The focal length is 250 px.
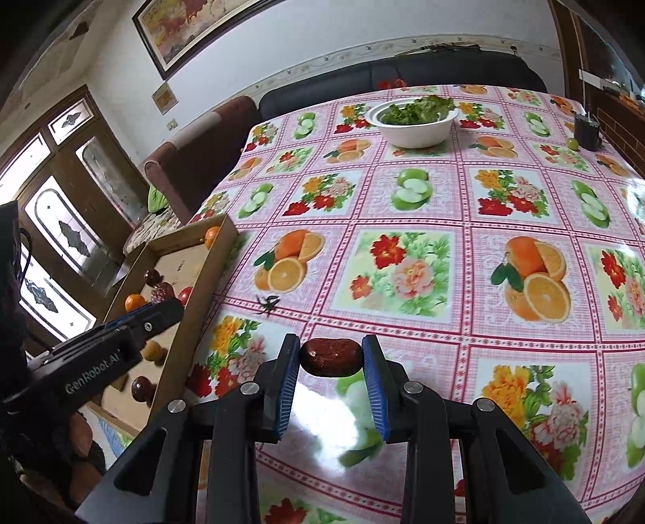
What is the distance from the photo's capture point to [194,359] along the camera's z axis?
21.9cm

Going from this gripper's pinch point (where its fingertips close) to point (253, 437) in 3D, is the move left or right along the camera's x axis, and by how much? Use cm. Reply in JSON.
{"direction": "left", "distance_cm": 2.3}

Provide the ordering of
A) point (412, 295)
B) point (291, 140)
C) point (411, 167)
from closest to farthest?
point (412, 295) < point (411, 167) < point (291, 140)

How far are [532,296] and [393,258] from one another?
0.129 meters

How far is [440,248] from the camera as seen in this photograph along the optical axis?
8.15 inches

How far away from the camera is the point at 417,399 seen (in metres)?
0.067

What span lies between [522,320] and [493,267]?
53 millimetres

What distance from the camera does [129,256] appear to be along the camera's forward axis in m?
1.473

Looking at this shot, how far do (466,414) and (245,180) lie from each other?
0.496 meters

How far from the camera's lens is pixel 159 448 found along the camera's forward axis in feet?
0.147

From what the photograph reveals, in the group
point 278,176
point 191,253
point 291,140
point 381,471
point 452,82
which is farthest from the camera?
point 452,82

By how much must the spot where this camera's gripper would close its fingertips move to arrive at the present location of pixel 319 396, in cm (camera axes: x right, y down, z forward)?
(-0.8, 4.8, 3.3)

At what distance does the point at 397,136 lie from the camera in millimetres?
306

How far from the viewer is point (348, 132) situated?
42.5 cm

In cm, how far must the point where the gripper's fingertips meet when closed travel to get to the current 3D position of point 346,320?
6.8

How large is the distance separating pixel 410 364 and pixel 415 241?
0.117 metres

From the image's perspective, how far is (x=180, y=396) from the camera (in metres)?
0.190

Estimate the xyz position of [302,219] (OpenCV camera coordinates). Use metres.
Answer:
(-0.034, -0.074, 0.306)

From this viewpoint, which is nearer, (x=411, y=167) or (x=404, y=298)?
(x=404, y=298)

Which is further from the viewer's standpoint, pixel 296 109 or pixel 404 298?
pixel 296 109

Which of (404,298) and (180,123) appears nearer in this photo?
(404,298)

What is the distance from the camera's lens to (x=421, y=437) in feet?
0.169

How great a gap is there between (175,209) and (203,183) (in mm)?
236

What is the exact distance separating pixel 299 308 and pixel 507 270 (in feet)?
0.607

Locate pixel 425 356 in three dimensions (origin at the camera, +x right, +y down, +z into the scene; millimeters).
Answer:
(66, 54, 156)

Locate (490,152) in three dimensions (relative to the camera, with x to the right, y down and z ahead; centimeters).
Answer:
(23.2, -17.9, 26.8)

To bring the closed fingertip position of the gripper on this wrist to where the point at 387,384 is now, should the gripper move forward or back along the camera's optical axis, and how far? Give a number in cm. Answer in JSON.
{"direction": "back", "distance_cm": 5.3}
